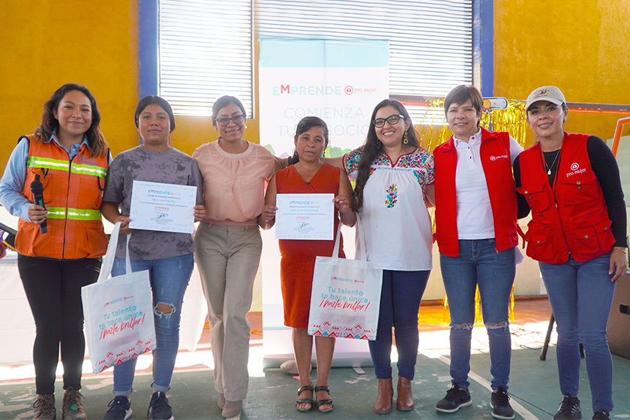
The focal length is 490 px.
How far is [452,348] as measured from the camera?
103 inches

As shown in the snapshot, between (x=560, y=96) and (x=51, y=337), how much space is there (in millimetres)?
2761

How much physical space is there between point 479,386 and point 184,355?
2267mm

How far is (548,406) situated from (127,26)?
17.6 feet

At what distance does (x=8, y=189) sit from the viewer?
2396mm

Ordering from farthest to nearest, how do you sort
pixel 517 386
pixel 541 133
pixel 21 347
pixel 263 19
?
pixel 263 19
pixel 21 347
pixel 517 386
pixel 541 133

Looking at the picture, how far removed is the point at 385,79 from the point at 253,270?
178 centimetres

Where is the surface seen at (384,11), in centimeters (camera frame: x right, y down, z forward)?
(90, -257, 636)

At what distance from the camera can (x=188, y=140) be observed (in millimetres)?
5719

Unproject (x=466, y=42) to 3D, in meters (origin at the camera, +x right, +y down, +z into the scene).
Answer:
(2.04, -2.26, 6.64)

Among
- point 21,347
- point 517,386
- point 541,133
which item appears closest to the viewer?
point 541,133

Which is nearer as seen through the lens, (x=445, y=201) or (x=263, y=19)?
(x=445, y=201)

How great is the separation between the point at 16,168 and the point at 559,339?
9.12ft

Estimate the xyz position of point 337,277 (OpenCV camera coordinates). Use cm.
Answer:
(12, 34, 248)

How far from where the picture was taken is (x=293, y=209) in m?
2.51

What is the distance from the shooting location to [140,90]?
18.1ft

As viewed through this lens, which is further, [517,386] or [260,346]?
[260,346]

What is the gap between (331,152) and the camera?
353 centimetres

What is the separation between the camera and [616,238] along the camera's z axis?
223cm

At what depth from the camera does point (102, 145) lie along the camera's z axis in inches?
100

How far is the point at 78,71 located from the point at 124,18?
2.57 feet

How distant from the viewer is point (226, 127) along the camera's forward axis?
2.59 m

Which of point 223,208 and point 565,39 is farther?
point 565,39
